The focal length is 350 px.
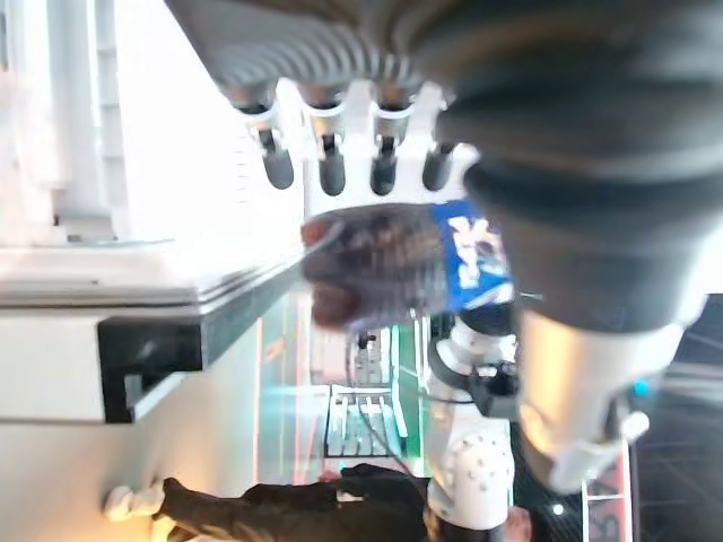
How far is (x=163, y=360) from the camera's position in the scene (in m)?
0.152

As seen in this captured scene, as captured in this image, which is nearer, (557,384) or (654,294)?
(654,294)

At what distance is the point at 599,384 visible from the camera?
0.277 ft

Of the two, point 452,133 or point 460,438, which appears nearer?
point 452,133

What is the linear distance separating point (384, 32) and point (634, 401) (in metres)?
0.102

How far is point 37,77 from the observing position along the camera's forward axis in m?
0.211

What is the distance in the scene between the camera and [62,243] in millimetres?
236

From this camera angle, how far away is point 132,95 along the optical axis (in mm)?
224

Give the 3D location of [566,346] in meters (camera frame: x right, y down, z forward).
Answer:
(0.045, 0.012, 0.081)

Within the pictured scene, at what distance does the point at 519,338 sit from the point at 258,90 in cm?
9.4

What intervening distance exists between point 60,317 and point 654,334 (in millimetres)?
207

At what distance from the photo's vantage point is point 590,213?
59 mm

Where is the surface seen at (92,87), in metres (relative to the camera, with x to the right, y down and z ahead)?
(-0.168, -0.124, 0.214)

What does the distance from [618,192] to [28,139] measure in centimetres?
30.2

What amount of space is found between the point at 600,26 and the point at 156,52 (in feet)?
1.022

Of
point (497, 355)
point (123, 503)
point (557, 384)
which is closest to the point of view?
point (557, 384)

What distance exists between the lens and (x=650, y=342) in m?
0.073

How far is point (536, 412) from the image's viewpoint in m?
0.102

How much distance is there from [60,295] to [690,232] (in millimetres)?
228

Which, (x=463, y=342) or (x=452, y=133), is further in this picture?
(x=463, y=342)

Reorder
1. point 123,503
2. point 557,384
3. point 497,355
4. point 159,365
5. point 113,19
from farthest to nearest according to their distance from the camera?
point 123,503 → point 497,355 → point 113,19 → point 159,365 → point 557,384

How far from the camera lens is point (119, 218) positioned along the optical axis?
0.740 ft

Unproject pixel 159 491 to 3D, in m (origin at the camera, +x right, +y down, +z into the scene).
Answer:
(-0.878, 0.836, 1.486)
